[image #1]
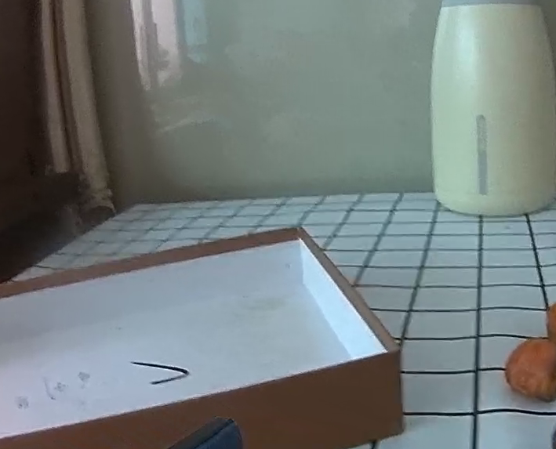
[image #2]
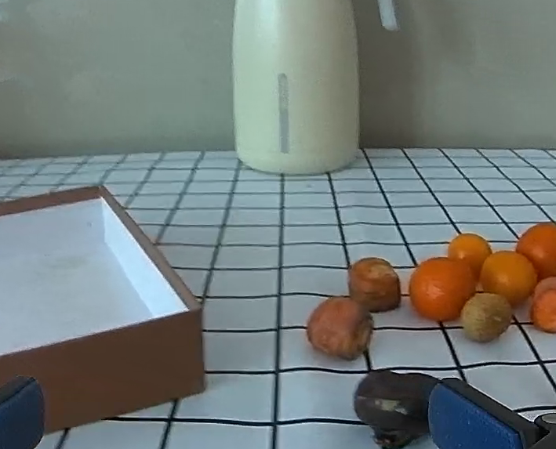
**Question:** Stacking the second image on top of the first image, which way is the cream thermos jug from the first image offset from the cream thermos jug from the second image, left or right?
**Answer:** right

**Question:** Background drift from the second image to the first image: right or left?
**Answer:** right

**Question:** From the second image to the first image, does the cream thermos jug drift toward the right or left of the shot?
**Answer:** right

